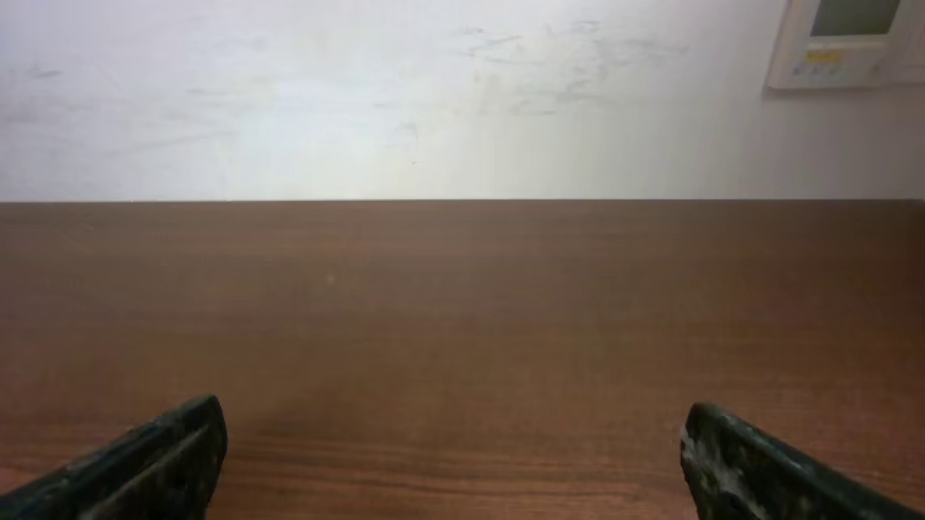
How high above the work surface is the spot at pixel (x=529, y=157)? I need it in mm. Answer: 59 mm
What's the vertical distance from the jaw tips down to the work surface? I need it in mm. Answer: 171 mm
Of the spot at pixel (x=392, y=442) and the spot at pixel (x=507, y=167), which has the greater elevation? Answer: the spot at pixel (x=507, y=167)
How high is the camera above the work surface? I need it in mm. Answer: 249 mm
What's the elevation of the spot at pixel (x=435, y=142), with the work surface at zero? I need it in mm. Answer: 78 mm
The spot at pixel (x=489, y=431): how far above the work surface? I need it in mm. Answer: 0 mm
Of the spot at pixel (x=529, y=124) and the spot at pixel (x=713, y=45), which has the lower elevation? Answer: the spot at pixel (x=529, y=124)
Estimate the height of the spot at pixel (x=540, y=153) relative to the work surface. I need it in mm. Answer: 64 mm
